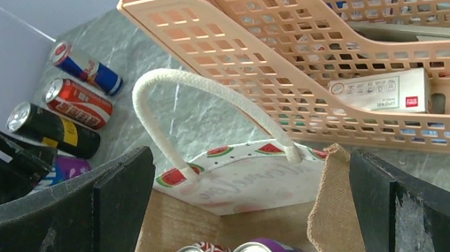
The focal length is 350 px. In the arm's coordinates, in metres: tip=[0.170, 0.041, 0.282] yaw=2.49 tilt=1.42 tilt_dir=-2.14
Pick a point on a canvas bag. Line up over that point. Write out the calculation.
Canvas bag: at (321, 225)
Spot straight below the gripper: (386, 241)
Offset right in the image: about -0.019 m
Offset up in the image: about -0.006 m (as if seen from straight overhead; perspective puts the point's pixel above the landing spot)
Image right, in the arm's axes = (cos(yaw), sin(yaw)) = (cos(2.49), sin(2.49)) = (-0.795, 0.606)
Image up, in the arm's axes = (-sin(yaw), cos(yaw)) = (-0.606, -0.795)
Move = offset right * image right + offset up * image up = -0.019 * (-0.795, 0.606) + (-0.006) * (-0.606, -0.795) = (0.019, -0.007) m
Target = tip + move = (0.170, 0.041) + (0.019, -0.007) = (0.189, 0.034) m
Distance to move = sqrt(0.019^2 + (-0.007)^2) = 0.02025 m
Already lined up (within 0.02 m)? 0.02025 >= 0.02, so no
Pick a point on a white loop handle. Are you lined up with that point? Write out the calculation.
White loop handle: at (162, 74)
Spot straight below the gripper: (386, 241)
Offset right in the image: about -0.088 m
Offset up in the image: about 0.082 m
Image right, in the arm's axes = (cos(yaw), sin(yaw)) = (cos(2.49), sin(2.49)) = (-0.795, 0.606)
Image up, in the arm's axes = (-sin(yaw), cos(yaw)) = (-0.606, -0.795)
Move = offset right * image right + offset up * image up = -0.088 * (-0.795, 0.606) + 0.082 * (-0.606, -0.795) = (0.020, -0.119) m
Target = tip + move = (0.170, 0.041) + (0.020, -0.119) = (0.190, -0.078) m
Distance to move = sqrt(0.020^2 + (-0.119)^2) = 0.121 m
Lined up (within 0.02 m)? 0.121 >= 0.02, so no
